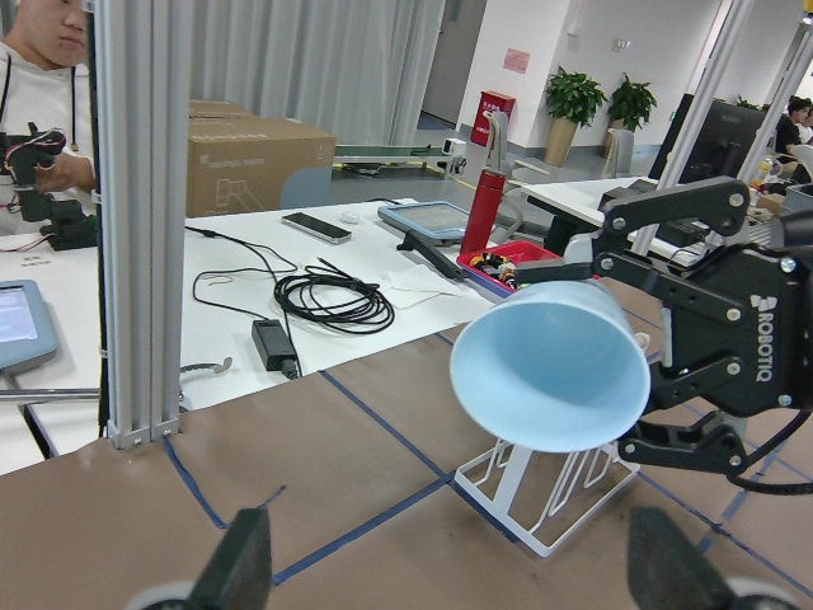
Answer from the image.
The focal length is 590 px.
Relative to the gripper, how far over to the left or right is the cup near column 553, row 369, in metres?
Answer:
0.068 m to the right
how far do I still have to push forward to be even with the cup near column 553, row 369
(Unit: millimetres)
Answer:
approximately 176 mm
